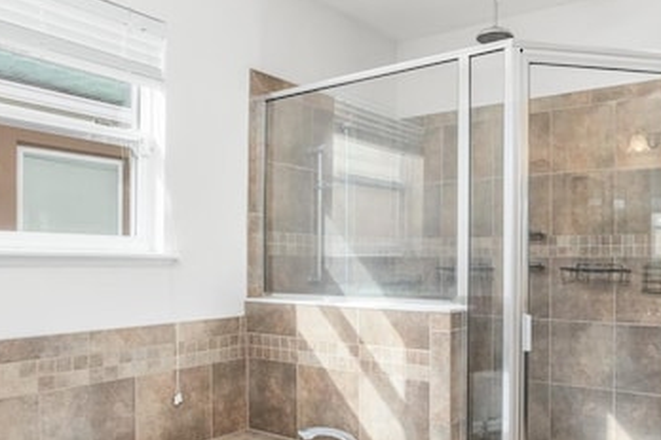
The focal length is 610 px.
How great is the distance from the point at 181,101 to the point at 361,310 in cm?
113

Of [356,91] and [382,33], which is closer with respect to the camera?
[356,91]

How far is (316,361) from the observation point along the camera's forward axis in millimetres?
2563

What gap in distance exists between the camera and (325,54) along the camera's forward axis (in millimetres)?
3355

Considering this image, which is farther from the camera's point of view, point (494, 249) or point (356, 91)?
point (356, 91)

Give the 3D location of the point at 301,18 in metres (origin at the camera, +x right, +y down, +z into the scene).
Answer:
(-0.12, -1.00, 3.23)

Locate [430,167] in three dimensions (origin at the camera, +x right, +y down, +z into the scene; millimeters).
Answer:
(388, -199, 2335)

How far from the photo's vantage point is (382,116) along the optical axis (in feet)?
8.29

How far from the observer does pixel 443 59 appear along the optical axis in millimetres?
2307

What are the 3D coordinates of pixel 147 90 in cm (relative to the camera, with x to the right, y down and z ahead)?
(-70, -51, 265)

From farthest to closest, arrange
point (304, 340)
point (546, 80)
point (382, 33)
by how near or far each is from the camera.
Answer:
point (382, 33), point (304, 340), point (546, 80)

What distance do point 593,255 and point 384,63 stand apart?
6.41ft

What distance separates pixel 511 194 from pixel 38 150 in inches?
65.6

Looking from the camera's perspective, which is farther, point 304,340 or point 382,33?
point 382,33

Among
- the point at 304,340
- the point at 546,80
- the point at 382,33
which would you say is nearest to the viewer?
the point at 546,80

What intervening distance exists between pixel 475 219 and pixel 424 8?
1578 millimetres

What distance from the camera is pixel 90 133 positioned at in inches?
97.2

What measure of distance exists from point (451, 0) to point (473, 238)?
1555 millimetres

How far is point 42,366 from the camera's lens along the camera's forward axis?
2.20 m

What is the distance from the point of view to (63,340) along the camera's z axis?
7.39 ft

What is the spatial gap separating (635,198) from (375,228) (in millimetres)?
1018

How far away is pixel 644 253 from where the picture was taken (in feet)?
6.97

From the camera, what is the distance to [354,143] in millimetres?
2630
